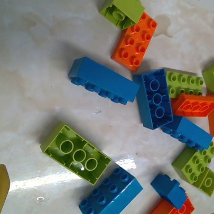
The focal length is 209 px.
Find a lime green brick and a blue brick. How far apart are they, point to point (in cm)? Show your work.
Lime green brick: at (76, 153), depth: about 20.5 cm
Blue brick: at (110, 195), depth: about 21.3 cm
Gap in the image plane: about 5.7 cm
Depth gap = 21.3 - 20.5 = 0.8 cm
Distance = sqrt(gap in the image plane^2 + depth gap^2) = sqrt(5.7^2 + 0.8^2) = 5.8 cm
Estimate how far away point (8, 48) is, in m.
0.183
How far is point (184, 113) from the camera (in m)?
0.274
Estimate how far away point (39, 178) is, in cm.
20.4
